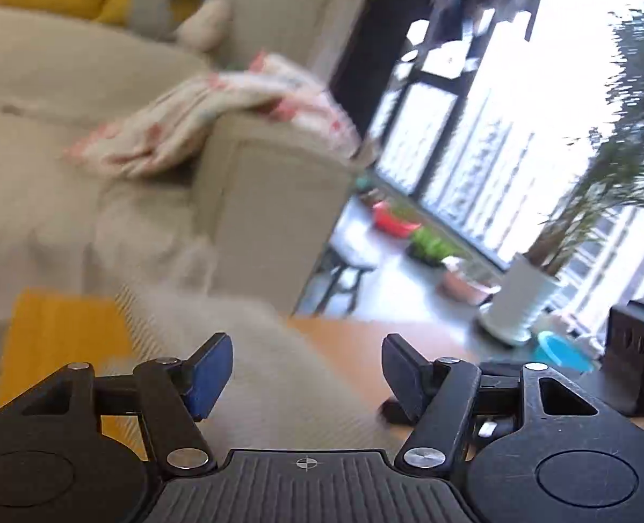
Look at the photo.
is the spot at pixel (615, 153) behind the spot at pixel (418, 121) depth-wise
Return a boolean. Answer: false
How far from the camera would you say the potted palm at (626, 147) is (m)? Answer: 1.42
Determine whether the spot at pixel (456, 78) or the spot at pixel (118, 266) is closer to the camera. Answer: spot at pixel (118, 266)
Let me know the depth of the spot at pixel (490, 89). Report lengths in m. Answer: 2.41
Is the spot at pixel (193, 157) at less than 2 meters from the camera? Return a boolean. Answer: true
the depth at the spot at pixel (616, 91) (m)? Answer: 1.43
